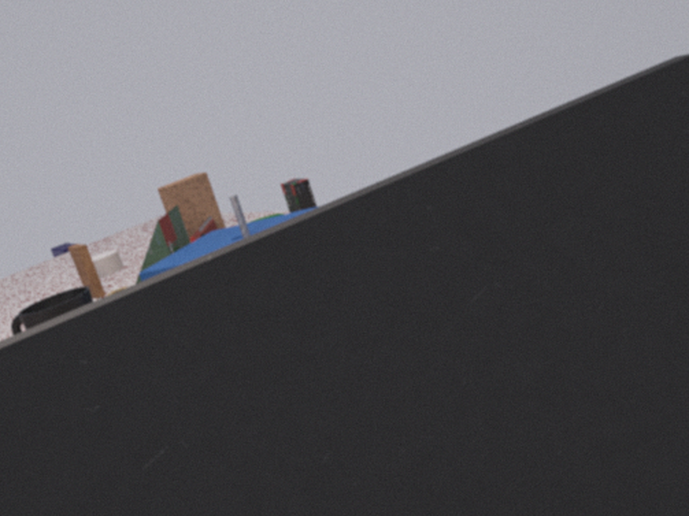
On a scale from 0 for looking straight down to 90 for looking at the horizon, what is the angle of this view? 78°.
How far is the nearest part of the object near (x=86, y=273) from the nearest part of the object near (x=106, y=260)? 119 millimeters.
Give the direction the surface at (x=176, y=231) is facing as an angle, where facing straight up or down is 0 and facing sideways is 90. 90°.
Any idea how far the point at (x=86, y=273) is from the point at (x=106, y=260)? 165 millimeters.
